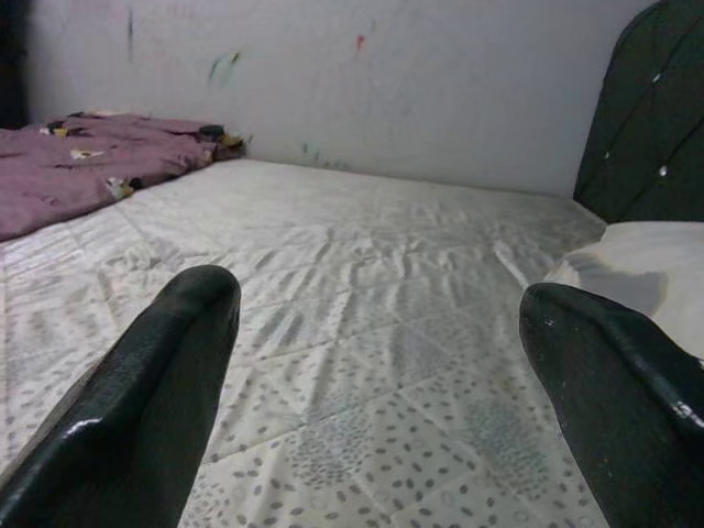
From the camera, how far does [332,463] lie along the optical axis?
1.120ft

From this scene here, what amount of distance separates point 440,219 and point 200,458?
96.4cm

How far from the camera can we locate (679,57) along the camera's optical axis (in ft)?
2.982

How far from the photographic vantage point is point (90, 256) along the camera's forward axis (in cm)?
64.7

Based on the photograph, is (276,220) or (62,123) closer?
(276,220)

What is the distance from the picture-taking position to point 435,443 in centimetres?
37.1

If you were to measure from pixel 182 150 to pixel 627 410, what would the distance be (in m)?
1.335

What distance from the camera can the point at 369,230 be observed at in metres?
0.884

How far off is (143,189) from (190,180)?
137 mm

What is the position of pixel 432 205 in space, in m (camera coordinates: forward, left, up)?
(1.119, -0.201, 0.144)

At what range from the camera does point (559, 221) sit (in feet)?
3.558

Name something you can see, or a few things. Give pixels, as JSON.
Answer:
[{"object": "white wall", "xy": [385, 77]}]

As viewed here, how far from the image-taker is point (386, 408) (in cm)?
40.5

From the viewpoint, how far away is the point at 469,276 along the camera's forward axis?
2.356 feet

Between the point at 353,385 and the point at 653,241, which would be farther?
the point at 653,241

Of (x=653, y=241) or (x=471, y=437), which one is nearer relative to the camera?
(x=471, y=437)

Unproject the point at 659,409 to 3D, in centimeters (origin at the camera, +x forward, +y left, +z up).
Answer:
(6.0, -4.2, -2.0)

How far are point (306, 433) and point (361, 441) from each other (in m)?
0.046
